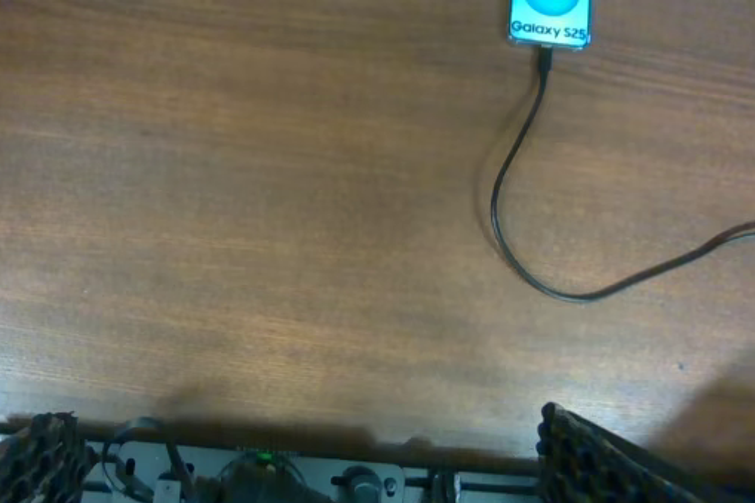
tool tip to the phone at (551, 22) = 436 millimetres
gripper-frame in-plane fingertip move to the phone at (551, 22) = right by 196 millimetres, up by 81 millimetres
